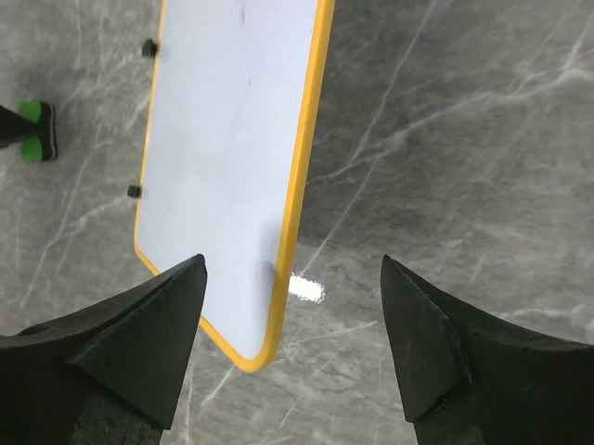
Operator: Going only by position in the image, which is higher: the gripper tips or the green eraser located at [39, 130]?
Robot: the green eraser located at [39, 130]
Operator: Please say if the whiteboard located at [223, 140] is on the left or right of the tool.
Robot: left
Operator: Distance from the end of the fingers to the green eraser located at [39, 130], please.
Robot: 43.2 cm
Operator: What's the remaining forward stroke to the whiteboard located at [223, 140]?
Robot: 9.7 cm
